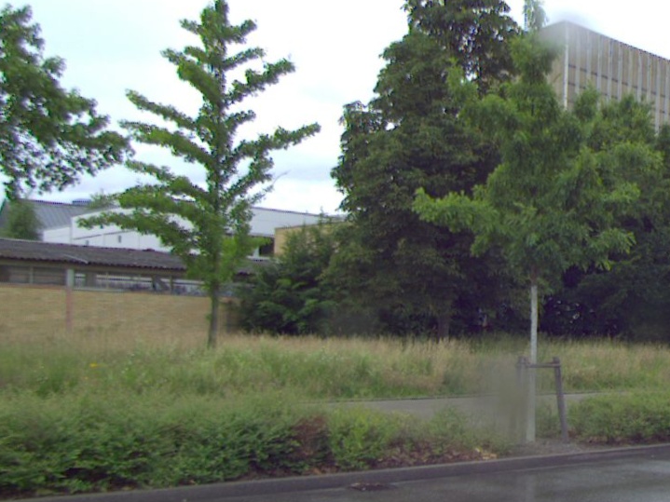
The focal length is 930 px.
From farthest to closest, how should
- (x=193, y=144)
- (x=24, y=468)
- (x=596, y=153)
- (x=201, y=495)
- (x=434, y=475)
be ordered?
1. (x=193, y=144)
2. (x=596, y=153)
3. (x=434, y=475)
4. (x=201, y=495)
5. (x=24, y=468)

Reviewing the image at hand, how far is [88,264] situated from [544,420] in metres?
20.2

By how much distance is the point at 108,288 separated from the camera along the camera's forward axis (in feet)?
101

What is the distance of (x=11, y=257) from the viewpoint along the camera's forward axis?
1156 inches

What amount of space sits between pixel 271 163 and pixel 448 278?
6.25 metres

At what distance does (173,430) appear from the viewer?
33.2 feet

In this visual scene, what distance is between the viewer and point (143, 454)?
30.6 ft

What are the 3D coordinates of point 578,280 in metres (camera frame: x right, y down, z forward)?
(10.01, 1.11, 37.22)

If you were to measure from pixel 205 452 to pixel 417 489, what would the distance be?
2.26 meters

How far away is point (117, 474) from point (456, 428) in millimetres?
4958

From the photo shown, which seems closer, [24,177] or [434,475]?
[434,475]

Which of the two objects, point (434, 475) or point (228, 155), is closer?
point (434, 475)

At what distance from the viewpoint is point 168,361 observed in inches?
671

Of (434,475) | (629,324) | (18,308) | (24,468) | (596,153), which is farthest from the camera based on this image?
(629,324)

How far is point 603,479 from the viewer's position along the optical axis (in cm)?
1014

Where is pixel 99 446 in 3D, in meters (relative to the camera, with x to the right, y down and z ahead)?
(-2.14, 1.76, 9.04)

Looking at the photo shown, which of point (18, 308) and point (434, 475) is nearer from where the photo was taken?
point (434, 475)

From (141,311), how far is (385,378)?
14375 millimetres

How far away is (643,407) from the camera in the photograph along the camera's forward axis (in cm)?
1320

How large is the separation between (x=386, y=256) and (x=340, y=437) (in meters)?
15.2

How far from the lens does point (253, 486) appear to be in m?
9.49

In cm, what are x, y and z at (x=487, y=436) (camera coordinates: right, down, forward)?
(196, 229, 1168)

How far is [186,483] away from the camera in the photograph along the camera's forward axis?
943 centimetres
